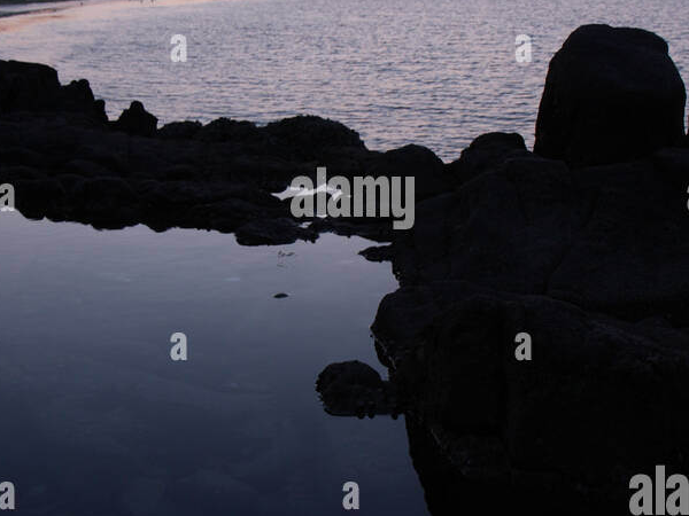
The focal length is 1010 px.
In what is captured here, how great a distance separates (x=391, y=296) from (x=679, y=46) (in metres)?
64.6

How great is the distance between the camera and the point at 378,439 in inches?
431

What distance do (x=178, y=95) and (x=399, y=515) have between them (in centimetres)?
3621

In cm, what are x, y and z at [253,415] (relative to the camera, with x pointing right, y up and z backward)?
(-102, -177, -1139)

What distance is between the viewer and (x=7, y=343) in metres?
13.5

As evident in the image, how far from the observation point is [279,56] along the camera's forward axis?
201 ft

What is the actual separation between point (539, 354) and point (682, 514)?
1.98 metres

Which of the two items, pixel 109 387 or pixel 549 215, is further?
pixel 549 215

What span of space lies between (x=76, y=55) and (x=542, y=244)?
46.6 metres

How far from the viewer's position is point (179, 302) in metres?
15.3

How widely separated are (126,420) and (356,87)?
3779 centimetres

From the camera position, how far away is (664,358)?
10.0 meters

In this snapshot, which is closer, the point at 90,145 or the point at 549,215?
the point at 549,215

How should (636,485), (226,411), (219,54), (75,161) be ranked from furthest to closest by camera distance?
(219,54) → (75,161) → (226,411) → (636,485)

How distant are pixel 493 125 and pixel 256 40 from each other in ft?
127

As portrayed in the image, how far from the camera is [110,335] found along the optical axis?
1384cm

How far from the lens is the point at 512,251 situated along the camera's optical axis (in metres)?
14.7

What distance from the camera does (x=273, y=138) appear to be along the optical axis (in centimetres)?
2704

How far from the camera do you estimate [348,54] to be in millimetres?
63802

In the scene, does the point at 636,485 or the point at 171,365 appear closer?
the point at 636,485

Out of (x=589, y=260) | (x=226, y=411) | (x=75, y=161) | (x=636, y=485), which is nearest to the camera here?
(x=636, y=485)

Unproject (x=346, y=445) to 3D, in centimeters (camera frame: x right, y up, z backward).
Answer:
(2, -199, -1079)

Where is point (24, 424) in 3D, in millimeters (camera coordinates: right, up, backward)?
(-3492, -1823, -11109)
